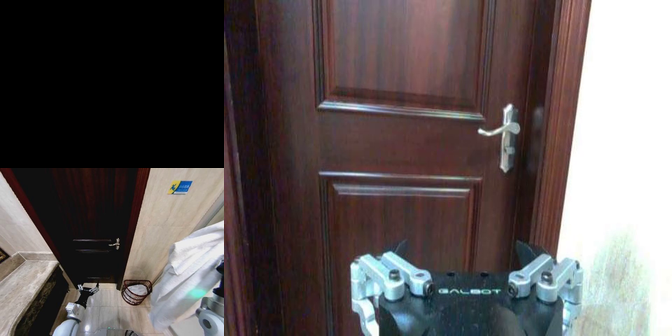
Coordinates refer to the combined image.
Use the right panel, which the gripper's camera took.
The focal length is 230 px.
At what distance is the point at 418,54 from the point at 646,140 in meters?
0.669

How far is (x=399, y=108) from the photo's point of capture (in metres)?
0.631

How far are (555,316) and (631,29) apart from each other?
2.314 ft

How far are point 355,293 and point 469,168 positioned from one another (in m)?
0.537

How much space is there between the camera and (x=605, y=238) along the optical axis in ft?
2.255

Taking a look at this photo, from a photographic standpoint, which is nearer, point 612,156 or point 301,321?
point 612,156

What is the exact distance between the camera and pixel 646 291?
29.30 inches

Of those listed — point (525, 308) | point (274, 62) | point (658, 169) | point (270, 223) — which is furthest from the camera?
point (658, 169)

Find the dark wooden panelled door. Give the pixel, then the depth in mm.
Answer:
(399, 140), 645 mm

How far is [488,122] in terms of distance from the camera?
0.672 meters

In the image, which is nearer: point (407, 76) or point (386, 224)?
point (407, 76)

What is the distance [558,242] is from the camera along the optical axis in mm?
622

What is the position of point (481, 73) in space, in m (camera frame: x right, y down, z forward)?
(0.084, -0.207, 0.645)

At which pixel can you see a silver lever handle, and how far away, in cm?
(504, 132), 66.7 cm

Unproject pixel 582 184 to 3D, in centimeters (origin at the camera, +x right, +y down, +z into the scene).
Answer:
(37.2, 2.9, 64.5)

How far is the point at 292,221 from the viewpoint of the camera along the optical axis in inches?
25.23

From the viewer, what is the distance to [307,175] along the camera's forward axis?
625 millimetres

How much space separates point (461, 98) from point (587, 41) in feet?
1.115

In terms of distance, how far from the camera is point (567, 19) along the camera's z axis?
1.772ft
